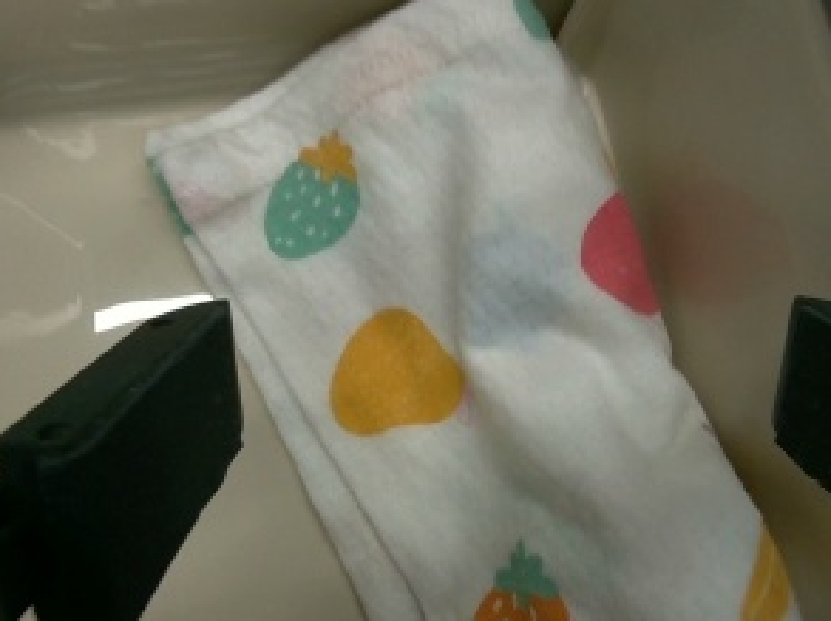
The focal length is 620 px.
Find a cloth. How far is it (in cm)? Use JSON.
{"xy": [406, 228], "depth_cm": 16.1}
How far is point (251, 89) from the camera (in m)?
0.184
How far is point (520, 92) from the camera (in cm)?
15.9
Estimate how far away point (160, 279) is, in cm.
17.1
